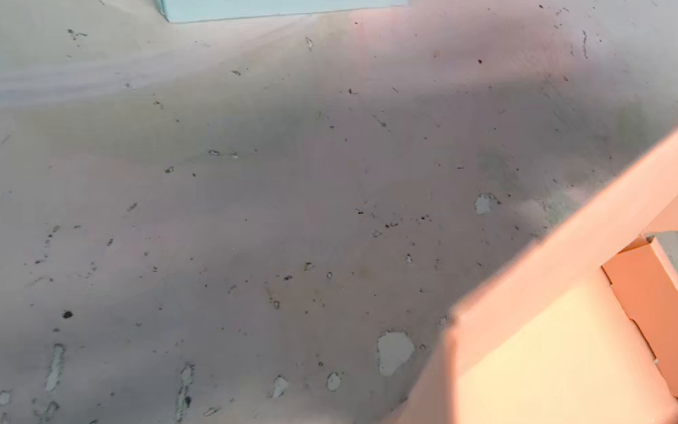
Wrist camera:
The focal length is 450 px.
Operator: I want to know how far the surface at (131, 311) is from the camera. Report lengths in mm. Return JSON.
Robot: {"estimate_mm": 213}
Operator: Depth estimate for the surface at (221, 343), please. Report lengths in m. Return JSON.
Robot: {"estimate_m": 0.213}
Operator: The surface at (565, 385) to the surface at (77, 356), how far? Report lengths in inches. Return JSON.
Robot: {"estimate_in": 8.7}
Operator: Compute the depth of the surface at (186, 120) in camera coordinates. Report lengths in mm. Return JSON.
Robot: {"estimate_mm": 253}
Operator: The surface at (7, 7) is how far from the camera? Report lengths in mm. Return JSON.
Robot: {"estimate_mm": 259}
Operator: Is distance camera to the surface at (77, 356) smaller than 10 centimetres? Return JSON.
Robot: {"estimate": false}
